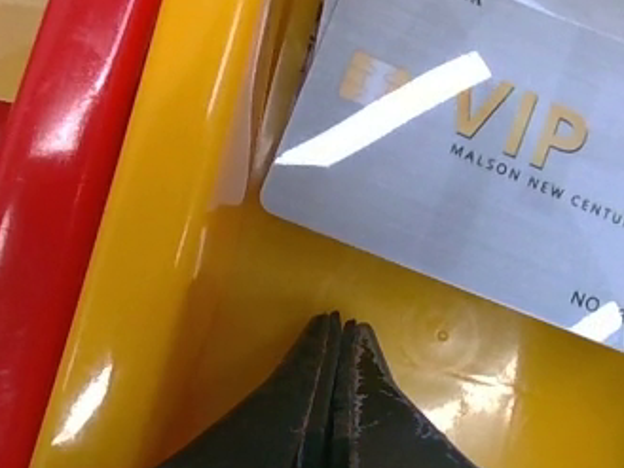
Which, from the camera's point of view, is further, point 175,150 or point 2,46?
point 2,46

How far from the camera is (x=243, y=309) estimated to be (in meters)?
0.152

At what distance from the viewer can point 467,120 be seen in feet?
0.415

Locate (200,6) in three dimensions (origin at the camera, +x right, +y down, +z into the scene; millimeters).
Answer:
(-12, -25, 80)

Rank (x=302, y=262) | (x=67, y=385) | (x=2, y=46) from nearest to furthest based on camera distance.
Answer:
(x=67, y=385) < (x=2, y=46) < (x=302, y=262)

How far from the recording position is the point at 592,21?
0.420ft

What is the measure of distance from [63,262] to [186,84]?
2.3 centimetres

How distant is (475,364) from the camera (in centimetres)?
15.6

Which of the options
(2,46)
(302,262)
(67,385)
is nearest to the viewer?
(67,385)

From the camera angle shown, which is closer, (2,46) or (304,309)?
(2,46)

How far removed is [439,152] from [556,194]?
0.023 m

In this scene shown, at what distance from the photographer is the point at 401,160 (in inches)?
4.95

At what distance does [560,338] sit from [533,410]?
17 millimetres

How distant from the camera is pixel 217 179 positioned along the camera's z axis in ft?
0.276

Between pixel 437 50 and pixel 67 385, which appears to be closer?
pixel 67 385

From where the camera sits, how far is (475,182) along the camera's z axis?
0.415 ft

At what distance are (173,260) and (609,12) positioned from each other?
9.4 cm

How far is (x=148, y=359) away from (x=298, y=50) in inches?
2.93

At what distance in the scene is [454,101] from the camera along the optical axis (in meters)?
0.126

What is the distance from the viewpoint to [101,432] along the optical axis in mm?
78

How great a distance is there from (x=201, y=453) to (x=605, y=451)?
10.9cm

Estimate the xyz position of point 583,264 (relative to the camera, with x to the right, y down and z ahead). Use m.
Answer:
(0.048, 0.005, 0.128)

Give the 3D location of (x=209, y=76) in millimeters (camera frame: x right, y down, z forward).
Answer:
(-11, -17, 80)
